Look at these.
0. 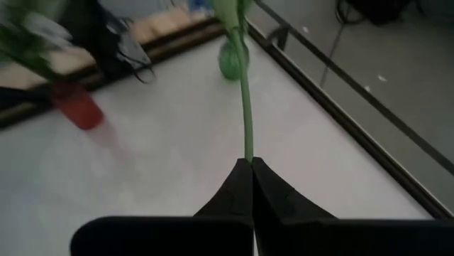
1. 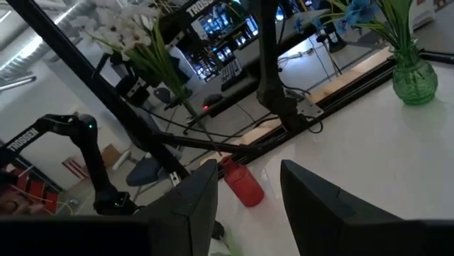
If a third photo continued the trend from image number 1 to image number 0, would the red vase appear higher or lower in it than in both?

Higher.

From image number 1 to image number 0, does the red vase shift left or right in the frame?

Left.

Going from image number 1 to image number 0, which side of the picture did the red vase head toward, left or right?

Left.

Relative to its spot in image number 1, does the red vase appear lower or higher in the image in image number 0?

Higher.

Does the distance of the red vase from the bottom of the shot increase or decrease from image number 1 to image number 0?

Increase.

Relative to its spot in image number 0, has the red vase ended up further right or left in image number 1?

Right.

